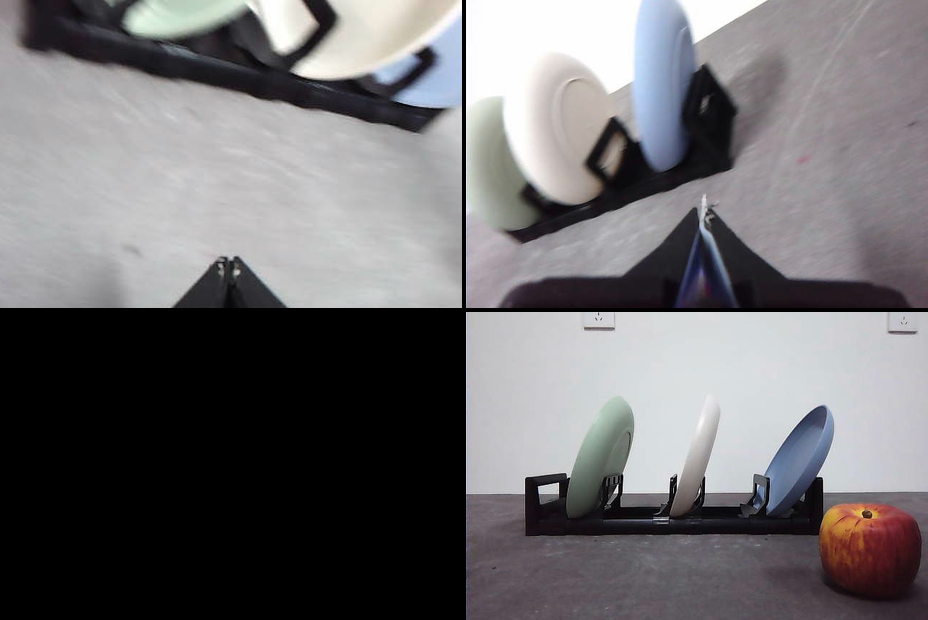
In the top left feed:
**Question:** Distance, please: fingertips to the rack at (231, 72).
(A) 47.3 centimeters
(B) 23.2 centimeters
(C) 11.4 centimeters
(D) 96.6 centimeters
**Answer:** B

